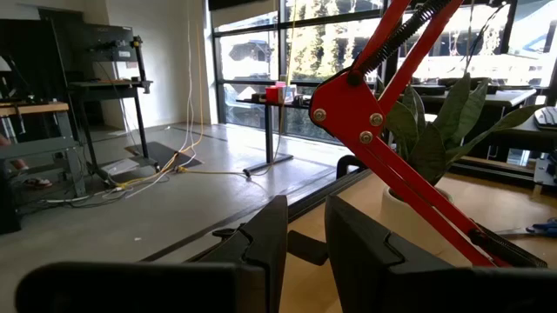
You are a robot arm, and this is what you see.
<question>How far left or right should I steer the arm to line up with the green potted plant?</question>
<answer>For the green potted plant: 173 mm right.</answer>
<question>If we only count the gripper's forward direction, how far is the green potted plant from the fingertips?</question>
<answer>That'd be 235 mm.</answer>
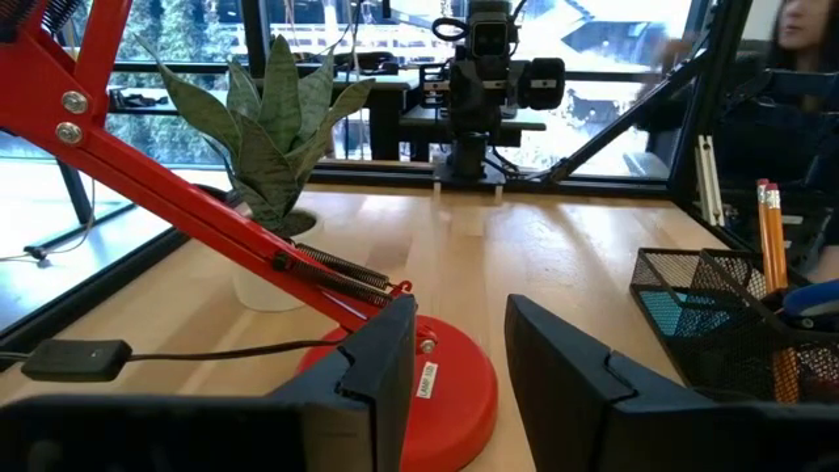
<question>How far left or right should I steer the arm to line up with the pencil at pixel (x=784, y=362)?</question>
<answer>For the pencil at pixel (x=784, y=362): 209 mm right.</answer>
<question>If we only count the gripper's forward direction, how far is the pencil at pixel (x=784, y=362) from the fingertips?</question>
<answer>That'd be 119 mm.</answer>
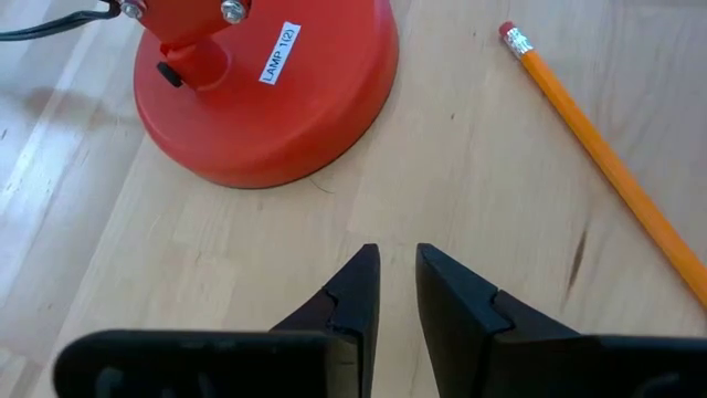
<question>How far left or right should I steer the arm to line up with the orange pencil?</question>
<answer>For the orange pencil: 109 mm right.</answer>
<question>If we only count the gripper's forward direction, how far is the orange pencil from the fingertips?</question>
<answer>That'd be 20 mm.</answer>
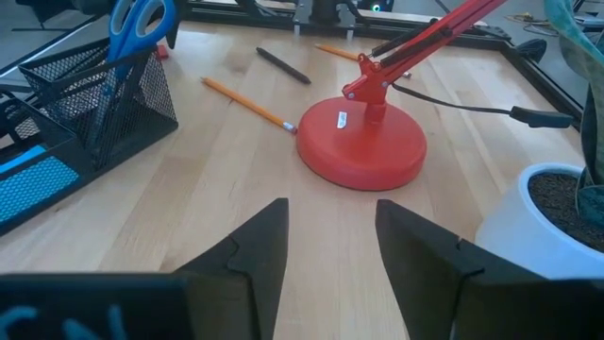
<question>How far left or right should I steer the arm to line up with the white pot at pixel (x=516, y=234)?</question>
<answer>For the white pot: 146 mm right.</answer>
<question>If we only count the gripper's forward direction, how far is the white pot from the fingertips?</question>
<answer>That'd be 98 mm.</answer>
